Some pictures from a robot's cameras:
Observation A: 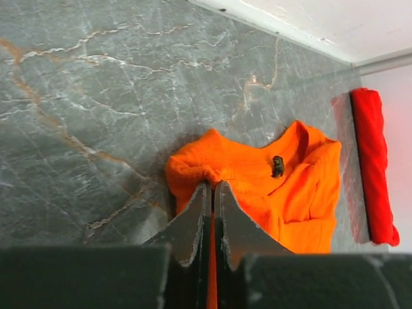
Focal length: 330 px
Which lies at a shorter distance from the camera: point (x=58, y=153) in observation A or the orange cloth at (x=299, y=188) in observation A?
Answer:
Point (x=58, y=153) in observation A.
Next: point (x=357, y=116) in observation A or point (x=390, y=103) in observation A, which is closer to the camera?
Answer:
Point (x=357, y=116) in observation A.
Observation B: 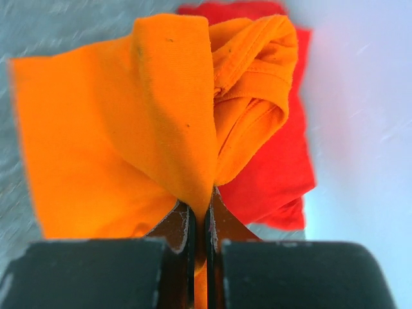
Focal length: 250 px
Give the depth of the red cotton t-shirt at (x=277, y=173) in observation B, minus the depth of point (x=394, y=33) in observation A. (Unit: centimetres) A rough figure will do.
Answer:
-12 cm.
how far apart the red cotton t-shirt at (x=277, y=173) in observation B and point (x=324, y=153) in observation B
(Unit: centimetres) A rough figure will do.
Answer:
10 cm.
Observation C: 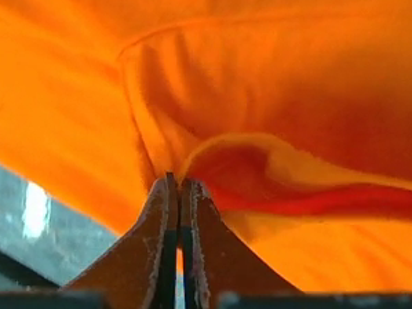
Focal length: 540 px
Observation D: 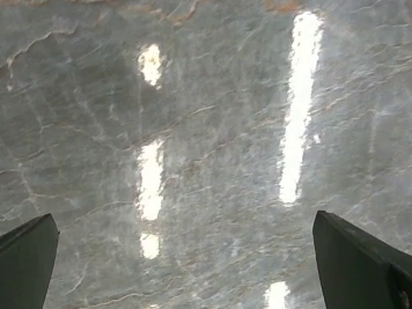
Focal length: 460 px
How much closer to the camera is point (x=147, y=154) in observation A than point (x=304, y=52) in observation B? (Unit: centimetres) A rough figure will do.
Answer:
20 cm.
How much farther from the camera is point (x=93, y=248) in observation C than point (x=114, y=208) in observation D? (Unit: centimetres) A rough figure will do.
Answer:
9 cm.
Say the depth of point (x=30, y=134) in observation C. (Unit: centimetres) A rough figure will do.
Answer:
26 cm.
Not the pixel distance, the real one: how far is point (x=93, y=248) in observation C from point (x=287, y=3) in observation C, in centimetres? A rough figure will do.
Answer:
18 cm.
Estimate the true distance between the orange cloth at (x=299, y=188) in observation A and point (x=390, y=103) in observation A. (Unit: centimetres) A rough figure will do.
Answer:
52 cm.
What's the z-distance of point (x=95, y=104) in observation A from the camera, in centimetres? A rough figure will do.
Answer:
13 cm.
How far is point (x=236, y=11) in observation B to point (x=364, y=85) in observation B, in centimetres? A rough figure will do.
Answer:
17 cm.
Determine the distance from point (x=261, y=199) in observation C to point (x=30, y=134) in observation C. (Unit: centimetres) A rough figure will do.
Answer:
13 cm.
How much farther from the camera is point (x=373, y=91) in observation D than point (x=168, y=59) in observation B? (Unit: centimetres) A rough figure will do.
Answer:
12 cm.
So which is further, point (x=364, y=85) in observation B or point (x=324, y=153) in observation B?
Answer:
Point (x=324, y=153) in observation B.
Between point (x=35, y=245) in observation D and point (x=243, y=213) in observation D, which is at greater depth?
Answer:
Point (x=243, y=213) in observation D.
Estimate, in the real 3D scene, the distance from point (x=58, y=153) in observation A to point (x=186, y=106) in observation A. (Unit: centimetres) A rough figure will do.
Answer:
8 cm.
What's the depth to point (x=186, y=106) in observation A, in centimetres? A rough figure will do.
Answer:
18 cm.
